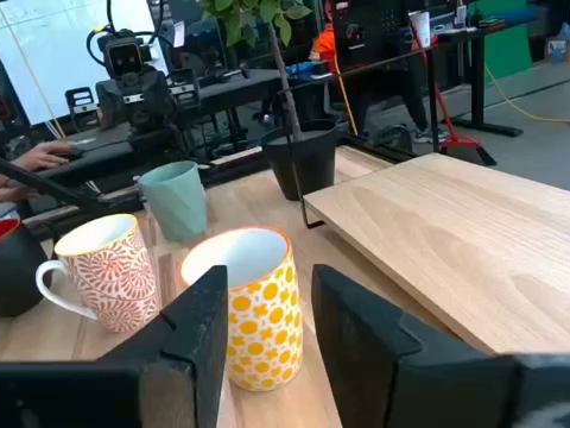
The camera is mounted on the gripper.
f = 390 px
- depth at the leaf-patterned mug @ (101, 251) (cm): 36.0
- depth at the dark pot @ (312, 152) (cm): 54.3
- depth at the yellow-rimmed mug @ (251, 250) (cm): 30.0
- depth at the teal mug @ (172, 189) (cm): 54.0
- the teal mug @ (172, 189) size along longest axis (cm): 12.3
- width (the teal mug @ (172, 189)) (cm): 8.2
